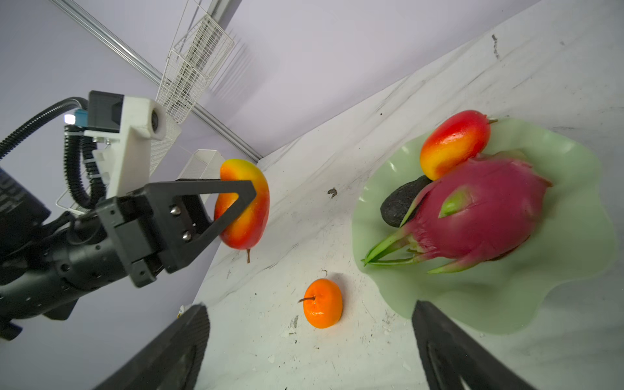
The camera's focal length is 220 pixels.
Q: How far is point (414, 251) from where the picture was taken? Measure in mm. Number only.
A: 253
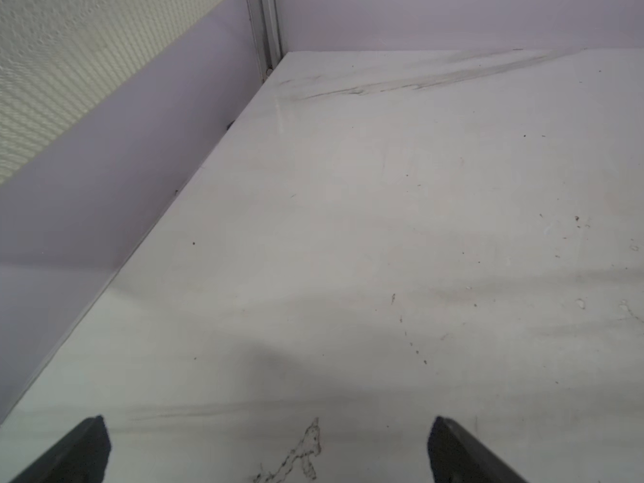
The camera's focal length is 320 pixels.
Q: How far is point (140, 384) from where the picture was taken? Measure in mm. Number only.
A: 184
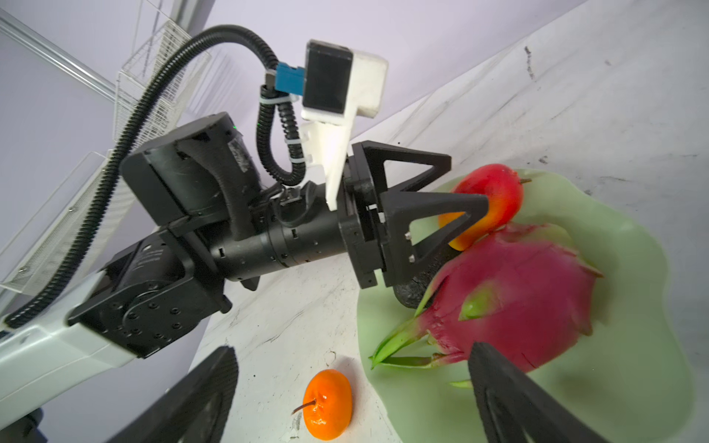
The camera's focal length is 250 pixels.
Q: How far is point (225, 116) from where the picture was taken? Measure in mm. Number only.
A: 155
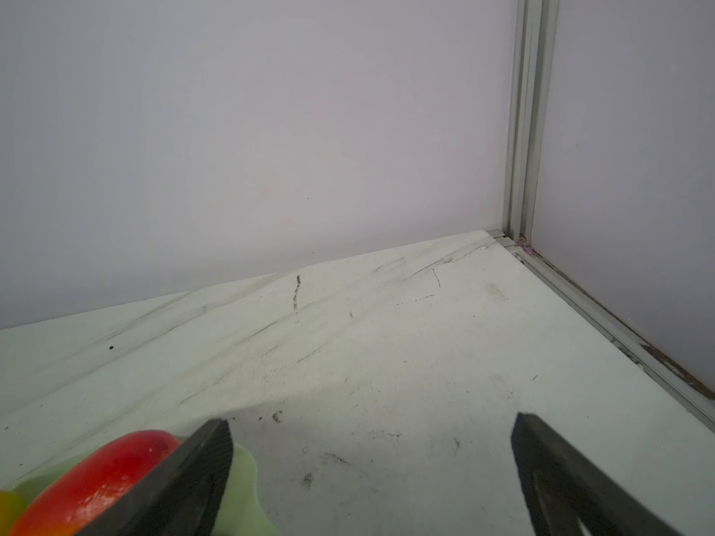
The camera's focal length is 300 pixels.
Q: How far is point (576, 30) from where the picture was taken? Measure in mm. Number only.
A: 306
